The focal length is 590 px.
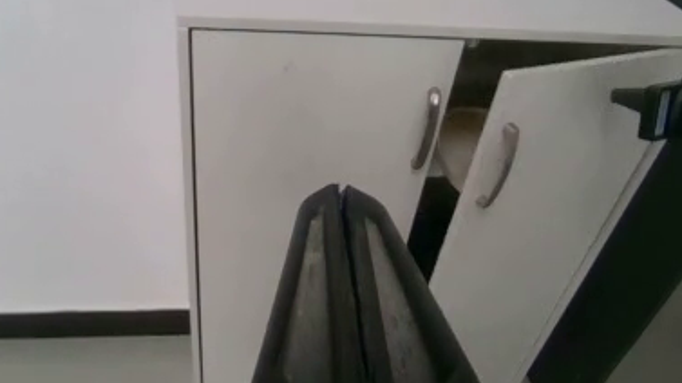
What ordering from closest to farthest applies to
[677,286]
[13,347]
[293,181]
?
[293,181] < [677,286] < [13,347]

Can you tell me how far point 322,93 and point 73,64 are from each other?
0.375 m

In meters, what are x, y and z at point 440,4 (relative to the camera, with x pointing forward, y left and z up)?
(0.503, -0.080, 0.152)

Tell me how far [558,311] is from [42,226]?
0.707 metres

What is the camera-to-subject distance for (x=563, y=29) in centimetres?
49.9

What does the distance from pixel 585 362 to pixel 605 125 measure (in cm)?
48.1

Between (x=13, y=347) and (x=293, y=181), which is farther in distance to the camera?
(x=13, y=347)

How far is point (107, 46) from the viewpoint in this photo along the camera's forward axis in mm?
684

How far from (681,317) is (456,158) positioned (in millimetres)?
407

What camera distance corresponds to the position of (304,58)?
456 millimetres

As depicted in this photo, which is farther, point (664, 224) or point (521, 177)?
point (664, 224)

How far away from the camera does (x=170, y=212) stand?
842 millimetres

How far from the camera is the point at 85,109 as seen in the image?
0.726 meters

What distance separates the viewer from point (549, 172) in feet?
1.909

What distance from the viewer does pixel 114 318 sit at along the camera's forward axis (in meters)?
0.948

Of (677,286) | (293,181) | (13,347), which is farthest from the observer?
(13,347)

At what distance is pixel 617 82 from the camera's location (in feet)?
1.758

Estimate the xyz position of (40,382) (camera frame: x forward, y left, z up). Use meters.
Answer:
(0.896, 0.481, -0.305)

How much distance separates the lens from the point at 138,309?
952mm

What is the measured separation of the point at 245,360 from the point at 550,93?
0.432m

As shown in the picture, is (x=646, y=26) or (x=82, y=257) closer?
(x=646, y=26)

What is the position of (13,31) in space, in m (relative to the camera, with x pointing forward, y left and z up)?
(0.657, 0.372, 0.182)

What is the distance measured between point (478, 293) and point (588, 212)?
0.473 feet
